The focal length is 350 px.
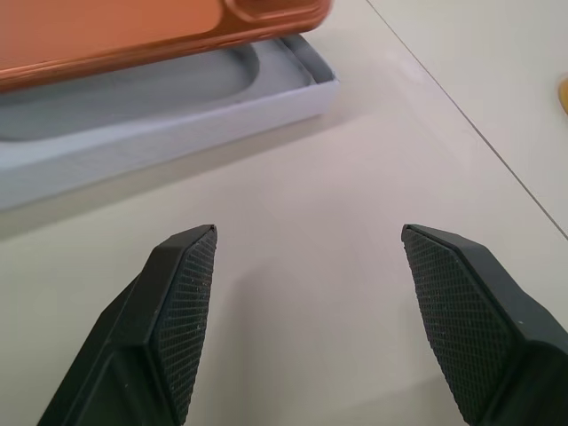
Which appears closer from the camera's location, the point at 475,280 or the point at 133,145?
the point at 475,280

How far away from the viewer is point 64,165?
13.3 cm

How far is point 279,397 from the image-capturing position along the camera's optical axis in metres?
0.102

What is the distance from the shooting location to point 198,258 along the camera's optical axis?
8.3 centimetres

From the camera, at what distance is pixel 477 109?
225 mm

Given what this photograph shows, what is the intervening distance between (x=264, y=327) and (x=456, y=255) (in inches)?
2.49

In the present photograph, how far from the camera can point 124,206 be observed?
0.132m

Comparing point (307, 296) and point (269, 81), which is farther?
point (269, 81)

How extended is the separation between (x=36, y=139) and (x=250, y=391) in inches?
4.78

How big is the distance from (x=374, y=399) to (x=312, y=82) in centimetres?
15.4

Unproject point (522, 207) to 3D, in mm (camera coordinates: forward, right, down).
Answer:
(184, 129, -3)

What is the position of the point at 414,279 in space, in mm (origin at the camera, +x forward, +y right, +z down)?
(96, 37, 18)

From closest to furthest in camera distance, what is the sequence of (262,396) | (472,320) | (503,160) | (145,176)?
(472,320) → (262,396) → (145,176) → (503,160)

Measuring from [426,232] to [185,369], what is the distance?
6.4cm

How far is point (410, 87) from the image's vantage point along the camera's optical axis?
0.219 metres

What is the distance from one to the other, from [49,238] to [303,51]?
0.154 metres

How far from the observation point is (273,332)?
0.369ft

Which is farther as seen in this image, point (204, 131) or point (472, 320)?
point (204, 131)

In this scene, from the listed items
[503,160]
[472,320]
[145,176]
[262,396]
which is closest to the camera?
[472,320]

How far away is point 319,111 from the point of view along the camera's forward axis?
183 mm

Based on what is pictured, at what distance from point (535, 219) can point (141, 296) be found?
19.8cm

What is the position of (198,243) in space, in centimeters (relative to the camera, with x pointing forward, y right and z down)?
(8.3, -1.9, 0.7)

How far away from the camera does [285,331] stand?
0.372ft
